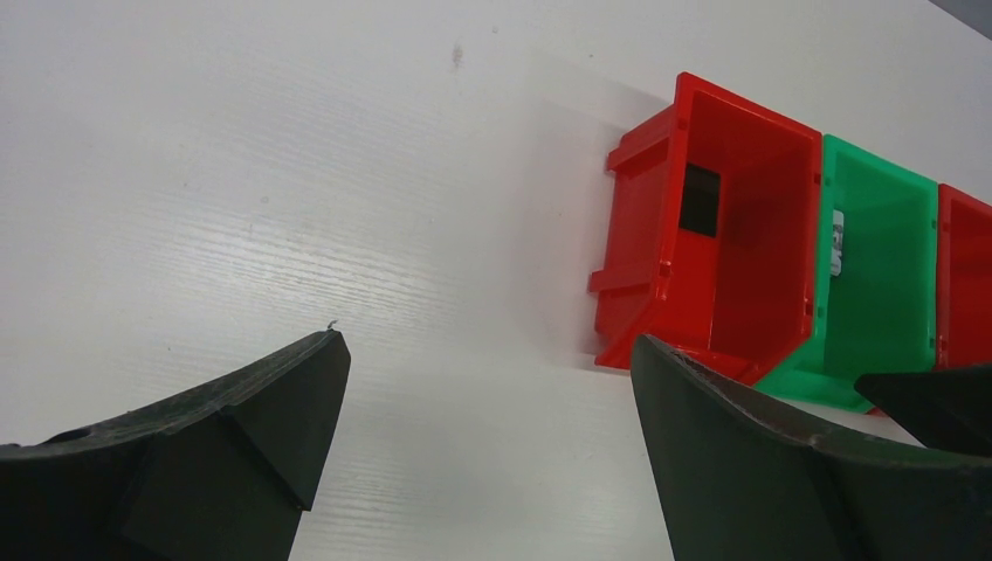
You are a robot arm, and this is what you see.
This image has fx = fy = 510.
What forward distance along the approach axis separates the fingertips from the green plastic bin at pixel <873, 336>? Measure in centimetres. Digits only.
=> 13.8
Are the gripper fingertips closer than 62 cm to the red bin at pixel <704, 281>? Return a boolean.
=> True
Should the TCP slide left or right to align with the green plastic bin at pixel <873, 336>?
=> right
